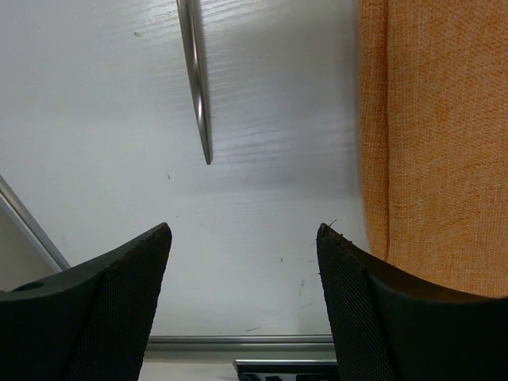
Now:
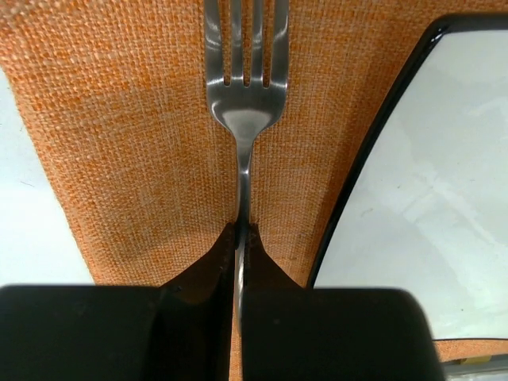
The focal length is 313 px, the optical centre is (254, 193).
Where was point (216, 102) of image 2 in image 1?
out of view
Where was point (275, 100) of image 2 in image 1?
out of view
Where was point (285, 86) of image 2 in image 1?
out of view
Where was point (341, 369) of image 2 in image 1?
on the gripper
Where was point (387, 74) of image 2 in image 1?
out of view
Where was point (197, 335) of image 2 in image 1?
on the gripper
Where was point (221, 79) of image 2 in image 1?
out of view
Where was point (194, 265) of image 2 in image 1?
on the gripper
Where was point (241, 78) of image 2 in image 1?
out of view
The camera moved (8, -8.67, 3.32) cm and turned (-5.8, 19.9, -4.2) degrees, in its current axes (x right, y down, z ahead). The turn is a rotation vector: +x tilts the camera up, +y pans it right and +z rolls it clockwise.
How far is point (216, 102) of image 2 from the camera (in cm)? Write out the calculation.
In image 1: out of view, so can't triangulate
Estimated depth ≈ 10.5 cm
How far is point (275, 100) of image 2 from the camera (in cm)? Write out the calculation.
In image 1: out of view, so can't triangulate
Estimated depth ≈ 10.6 cm
